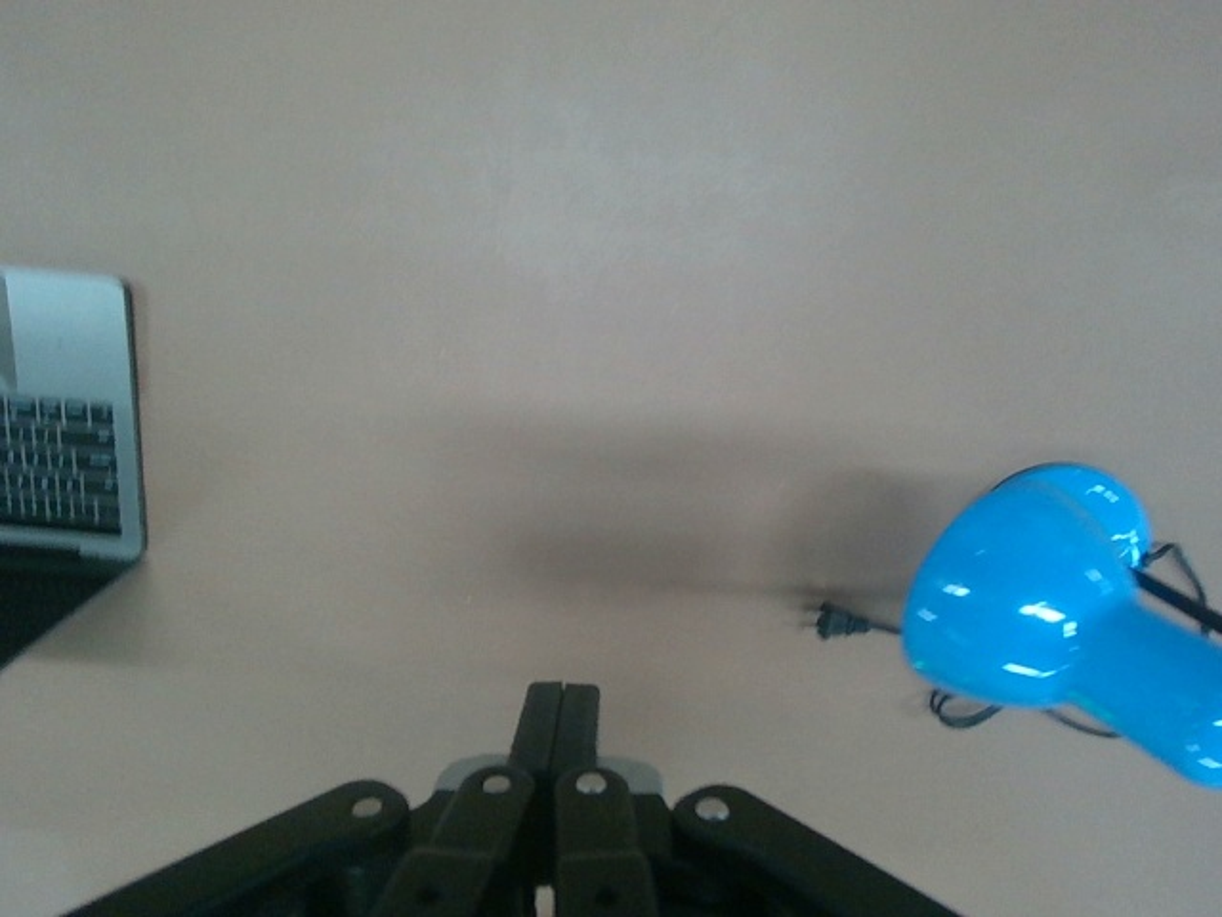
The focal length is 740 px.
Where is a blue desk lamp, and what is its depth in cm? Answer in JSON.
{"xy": [1024, 616], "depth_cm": 31.7}
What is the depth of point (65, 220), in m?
0.516
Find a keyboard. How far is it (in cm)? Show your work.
Position in the image: (58, 440)
Opposite edges: (60, 398), (60, 528)
Apparent span = 528 - 398 = 130 px
True span ≈ 10.1 cm
Distance = focal length × true span / apparent span = 740 × 10.1 / 130 = 57.5 cm
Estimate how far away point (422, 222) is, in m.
0.513
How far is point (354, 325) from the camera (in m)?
0.530
